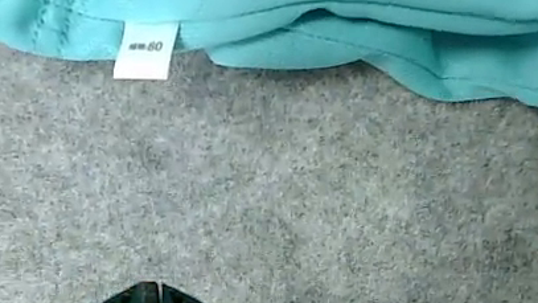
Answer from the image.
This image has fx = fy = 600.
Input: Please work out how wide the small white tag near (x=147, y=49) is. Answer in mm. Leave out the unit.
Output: 14
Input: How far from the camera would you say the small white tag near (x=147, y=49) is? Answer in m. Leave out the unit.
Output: 0.157
